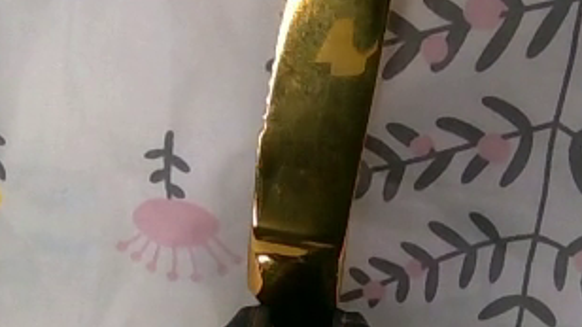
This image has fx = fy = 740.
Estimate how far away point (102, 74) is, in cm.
14.0
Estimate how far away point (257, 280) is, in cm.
14.4
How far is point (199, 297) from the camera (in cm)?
15.1
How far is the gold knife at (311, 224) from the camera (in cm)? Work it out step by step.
Physical size ≈ 1.8 cm
Edge pixels: (253, 215), (346, 230)
Size in pixels = √((346 - 253)² + (230 - 215)²) = 94 px
Depth = focal length · physical size / size in pixels = 740 · 1.8 / 94 = 14.2 cm
